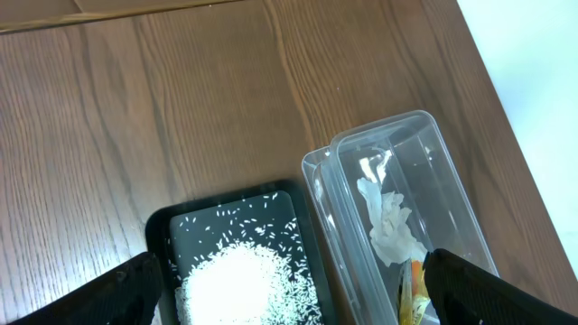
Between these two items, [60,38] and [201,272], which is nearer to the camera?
[201,272]

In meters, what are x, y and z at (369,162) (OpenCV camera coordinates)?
(0.112, -0.002, 0.418)

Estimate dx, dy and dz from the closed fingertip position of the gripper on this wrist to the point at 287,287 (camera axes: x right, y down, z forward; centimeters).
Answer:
(-0.3, 12.5, 27.7)

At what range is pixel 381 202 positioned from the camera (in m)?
0.39

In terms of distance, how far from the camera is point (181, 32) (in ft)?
1.38

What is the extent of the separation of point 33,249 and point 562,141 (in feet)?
2.37

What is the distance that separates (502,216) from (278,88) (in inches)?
15.97

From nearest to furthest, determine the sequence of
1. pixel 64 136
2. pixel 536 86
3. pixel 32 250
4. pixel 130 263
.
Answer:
pixel 130 263
pixel 32 250
pixel 64 136
pixel 536 86

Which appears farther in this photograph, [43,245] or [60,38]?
[60,38]

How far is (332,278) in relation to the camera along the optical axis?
38.5 centimetres

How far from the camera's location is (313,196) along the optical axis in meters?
0.40

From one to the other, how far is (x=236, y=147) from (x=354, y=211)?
0.18m

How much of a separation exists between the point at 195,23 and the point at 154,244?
313mm

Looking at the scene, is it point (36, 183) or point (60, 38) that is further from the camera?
point (60, 38)

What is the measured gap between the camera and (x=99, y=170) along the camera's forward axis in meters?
0.36

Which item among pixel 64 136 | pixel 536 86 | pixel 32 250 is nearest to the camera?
pixel 32 250

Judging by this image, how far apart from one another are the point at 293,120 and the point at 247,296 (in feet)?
0.79

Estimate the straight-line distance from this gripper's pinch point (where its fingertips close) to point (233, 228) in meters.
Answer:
0.29

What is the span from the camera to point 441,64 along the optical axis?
1.632ft

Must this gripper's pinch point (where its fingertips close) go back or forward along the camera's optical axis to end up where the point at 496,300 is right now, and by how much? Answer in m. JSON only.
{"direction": "back", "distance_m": 0.032}

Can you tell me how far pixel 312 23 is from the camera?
0.47 meters

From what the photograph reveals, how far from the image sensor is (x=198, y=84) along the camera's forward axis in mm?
409

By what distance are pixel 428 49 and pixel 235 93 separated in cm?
33.9

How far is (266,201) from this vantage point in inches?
15.36

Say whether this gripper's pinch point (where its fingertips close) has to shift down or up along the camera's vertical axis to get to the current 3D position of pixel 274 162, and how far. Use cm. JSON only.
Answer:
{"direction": "up", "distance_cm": 3.5}

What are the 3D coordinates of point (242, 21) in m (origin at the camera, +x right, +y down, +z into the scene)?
(-0.073, -0.215, 0.441)

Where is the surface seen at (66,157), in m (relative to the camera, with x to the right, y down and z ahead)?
(-0.279, -0.007, 0.360)
